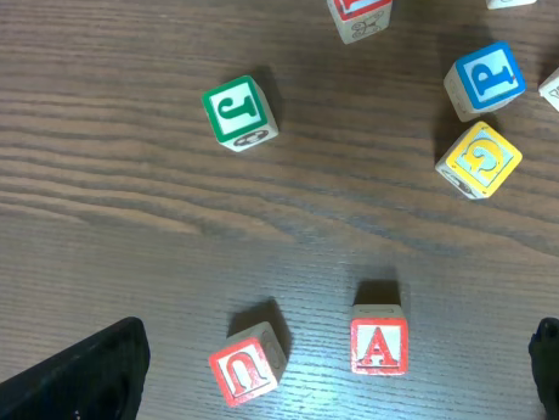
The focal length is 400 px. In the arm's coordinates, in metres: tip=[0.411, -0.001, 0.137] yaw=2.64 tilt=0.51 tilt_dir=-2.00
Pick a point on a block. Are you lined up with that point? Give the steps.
Block: pixel (237, 107)
Spot straight below the gripper: (343, 269)
Offset right in the picture ≈ -0.058 m
Offset up in the picture ≈ 0.090 m
Picture right, in the arm's axes = (cos(yaw), sin(yaw)) = (cos(2.64), sin(2.64)) = (-0.877, 0.481)
Picture up, in the arm's axes = (-sin(yaw), cos(yaw)) = (-0.481, -0.877)
Move = offset right * picture right + offset up * picture up = -0.058 * (-0.877, 0.481) + 0.090 * (-0.481, -0.877) = (0.008, -0.107) m
New position = tip + move = (0.411, -0.001) + (0.008, -0.107) = (0.419, -0.108) m
Distance to move = sqrt(0.008^2 + (-0.107)^2) = 0.107 m
Lined up (within 0.02 m)? 0.107 >= 0.02, so no
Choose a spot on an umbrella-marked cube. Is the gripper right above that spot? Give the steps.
Umbrella-marked cube: pixel (485, 80)
Spot straight below the gripper: (343, 269)
Offset right in the picture ≈ 0.074 m
Offset up in the picture ≈ 0.104 m
Picture right, in the arm's axes = (cos(yaw), sin(yaw)) = (cos(2.64), sin(2.64)) = (-0.877, 0.481)
Picture up, in the arm's axes = (-sin(yaw), cos(yaw)) = (-0.481, -0.877)
Move = offset right * picture right + offset up * picture up = 0.074 * (-0.877, 0.481) + 0.104 * (-0.481, -0.877) = (-0.115, -0.056) m
New position = tip + move = (0.411, -0.001) + (-0.115, -0.056) = (0.296, -0.057) m
Distance to move = sqrt((-0.115)^2 + (-0.056)^2) = 0.128 m
Lined up (within 0.02 m)? 0.128 >= 0.02, so no
